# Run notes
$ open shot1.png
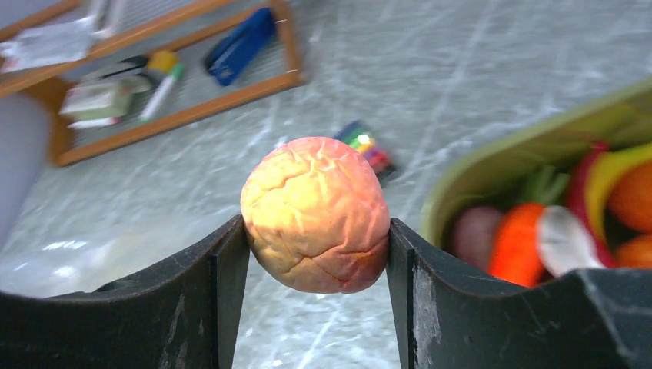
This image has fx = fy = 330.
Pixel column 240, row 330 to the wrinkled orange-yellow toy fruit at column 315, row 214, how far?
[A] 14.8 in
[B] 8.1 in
A
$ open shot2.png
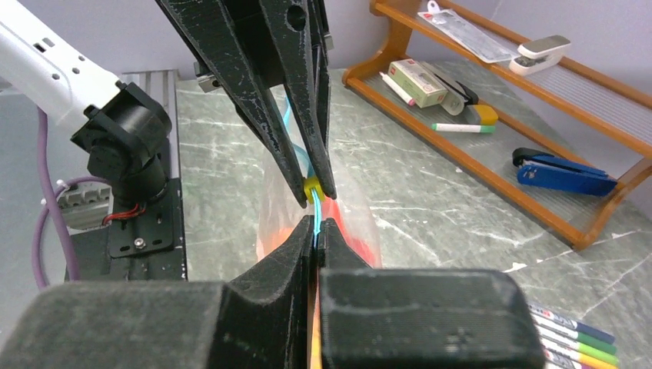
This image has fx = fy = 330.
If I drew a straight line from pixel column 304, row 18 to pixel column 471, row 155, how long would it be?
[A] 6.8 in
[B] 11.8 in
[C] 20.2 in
C
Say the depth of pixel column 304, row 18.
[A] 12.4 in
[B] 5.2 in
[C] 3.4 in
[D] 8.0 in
B
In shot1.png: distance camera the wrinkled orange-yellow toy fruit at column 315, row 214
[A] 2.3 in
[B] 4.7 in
B
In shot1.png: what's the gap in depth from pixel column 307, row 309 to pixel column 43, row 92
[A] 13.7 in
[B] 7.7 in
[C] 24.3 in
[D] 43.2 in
B
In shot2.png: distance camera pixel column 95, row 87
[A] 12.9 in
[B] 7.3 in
A
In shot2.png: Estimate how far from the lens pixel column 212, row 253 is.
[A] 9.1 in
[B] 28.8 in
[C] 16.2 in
C
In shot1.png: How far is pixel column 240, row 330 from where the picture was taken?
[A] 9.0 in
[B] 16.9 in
B
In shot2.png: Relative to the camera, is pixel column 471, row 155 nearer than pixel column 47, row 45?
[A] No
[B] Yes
A
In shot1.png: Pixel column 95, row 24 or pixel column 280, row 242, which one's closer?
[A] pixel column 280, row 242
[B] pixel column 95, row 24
A
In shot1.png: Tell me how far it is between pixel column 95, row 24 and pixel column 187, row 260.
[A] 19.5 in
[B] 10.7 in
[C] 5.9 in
A
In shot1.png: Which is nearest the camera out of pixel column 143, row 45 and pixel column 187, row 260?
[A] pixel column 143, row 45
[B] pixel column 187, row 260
B
